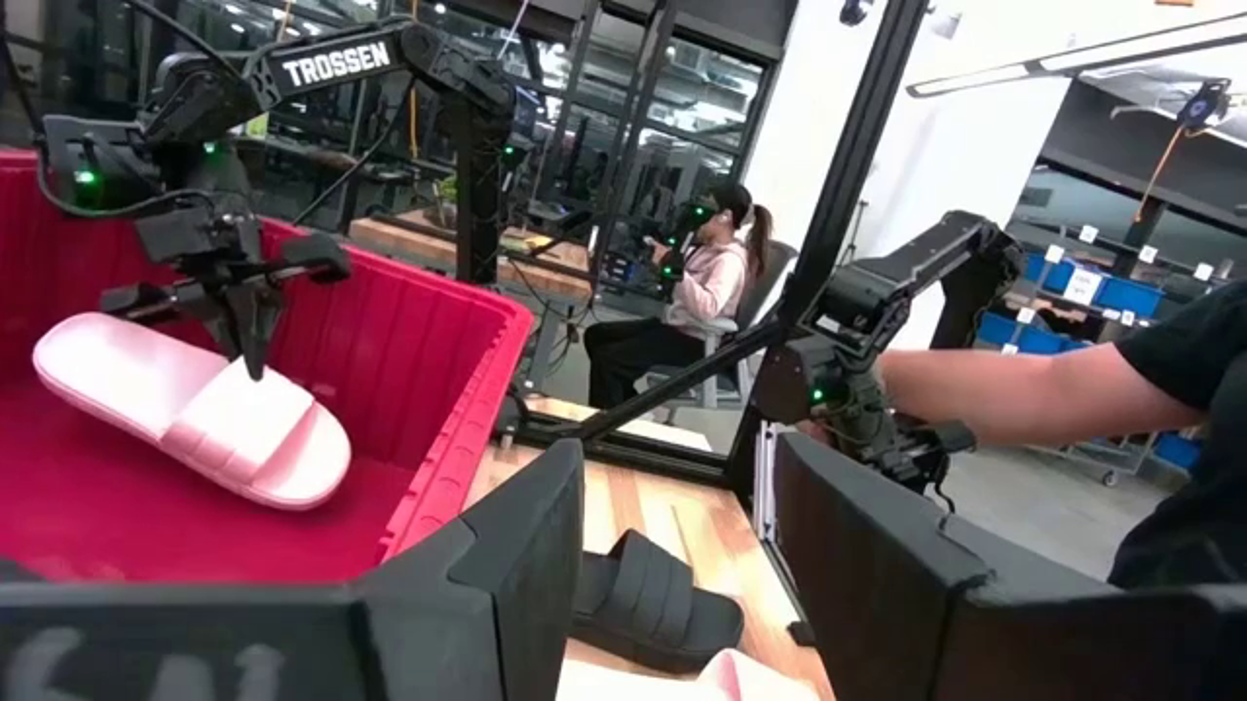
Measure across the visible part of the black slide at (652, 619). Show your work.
True span ~ 8.7 cm
Endpoints: (636, 660), (676, 559)
Apparent span = sqrt((676 - 636)**2 + (660 - 559)**2) = 109 px
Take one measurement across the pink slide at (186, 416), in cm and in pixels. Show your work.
True span ~ 9.3 cm
Endpoints: (167, 453), (219, 355)
Apparent span = sqrt((219 - 167)**2 + (453 - 355)**2) = 111 px
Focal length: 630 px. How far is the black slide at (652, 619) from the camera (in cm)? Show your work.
Depth = focal length * true span / apparent span = 630 * 8.7 / 109 = 50.3 cm
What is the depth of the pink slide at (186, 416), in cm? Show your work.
Depth = focal length * true span / apparent span = 630 * 9.3 / 111 = 52.8 cm
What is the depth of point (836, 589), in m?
0.082
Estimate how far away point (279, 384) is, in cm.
53.7
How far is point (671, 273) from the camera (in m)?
2.763
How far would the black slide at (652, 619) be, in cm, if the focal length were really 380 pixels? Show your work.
Depth = focal length * true span / apparent span = 380 * 8.7 / 109 = 30.3 cm
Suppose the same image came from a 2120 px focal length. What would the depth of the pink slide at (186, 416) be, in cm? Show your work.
Depth = focal length * true span / apparent span = 2120 * 9.3 / 111 = 177.6 cm
